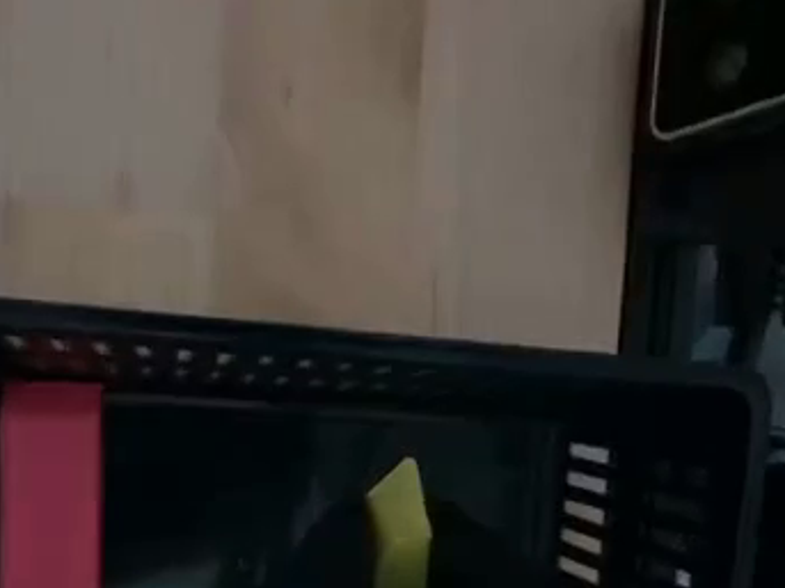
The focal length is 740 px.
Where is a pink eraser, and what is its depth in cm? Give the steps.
Position in the image: (46, 410)
Endpoints: (2, 501), (100, 503)
Apparent size = sqrt((100 - 2)**2 + (503 - 501)**2) = 98 px
Real size ~ 1.9 cm
Distance = focal length * real size / apparent size = 740 * 1.9 / 98 = 14.3 cm
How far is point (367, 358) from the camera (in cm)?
12.3
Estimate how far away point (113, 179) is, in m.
0.16
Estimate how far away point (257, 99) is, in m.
0.17
